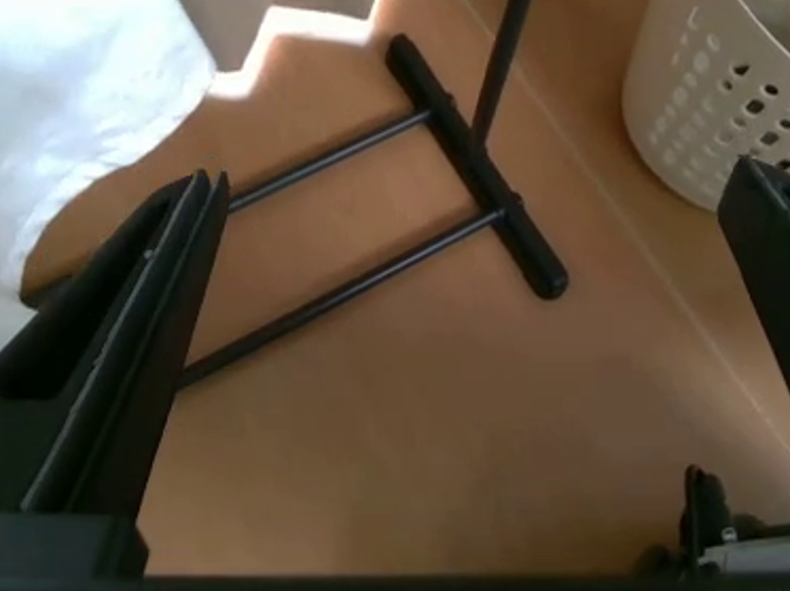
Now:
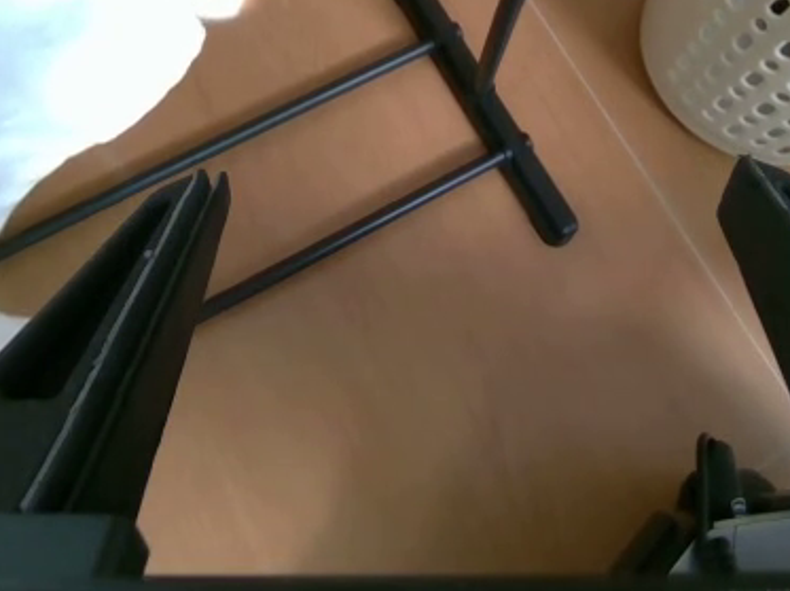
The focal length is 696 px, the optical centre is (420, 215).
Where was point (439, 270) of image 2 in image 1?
[437, 324]
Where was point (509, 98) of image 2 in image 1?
[500, 161]
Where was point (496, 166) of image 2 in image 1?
[490, 224]
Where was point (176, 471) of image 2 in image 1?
[179, 523]
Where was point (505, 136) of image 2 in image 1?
[497, 196]
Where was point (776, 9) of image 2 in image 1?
[738, 70]
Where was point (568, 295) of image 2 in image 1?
[562, 347]
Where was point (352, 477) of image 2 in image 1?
[352, 529]
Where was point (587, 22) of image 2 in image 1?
[573, 93]
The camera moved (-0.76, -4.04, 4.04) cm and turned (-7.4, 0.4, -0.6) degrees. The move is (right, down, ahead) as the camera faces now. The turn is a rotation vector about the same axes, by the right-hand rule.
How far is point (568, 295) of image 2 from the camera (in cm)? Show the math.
In image 1: (562, 347)
Lens distortion: small
With the camera's turn undone = (562, 347) rotated by (7.4, -0.4, 0.6) degrees = (554, 257)
Disparity in y = 257 - 295 = -38 px
Pixels from centre = 257 - 215 = 42 px
Depth = (focal length * move down - pixels from centre * move ahead) / disparity = (696 * (-4.04) - 42 * 4.04) / (-38) = (-2811.84 - 169.68) / (-38) = -2981.52 / (-38) = 78.5 cm
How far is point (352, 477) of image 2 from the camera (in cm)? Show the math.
In image 1: (352, 529)
Lens distortion: small
With the camera's turn undone = (352, 529) rotated by (7.4, -0.4, 0.6) degrees = (348, 426)
Disparity in y = 426 - 477 = -51 px
Pixels from centre = 426 - 215 = 211 px
Depth = (focal length * move down - pixels from centre * move ahead) / disparity = (696 * (-4.04) - 211 * 4.04) / (-51) = (-2811.84 - 852.44) / (-51) = -3664.28 / (-51) = 71.8 cm
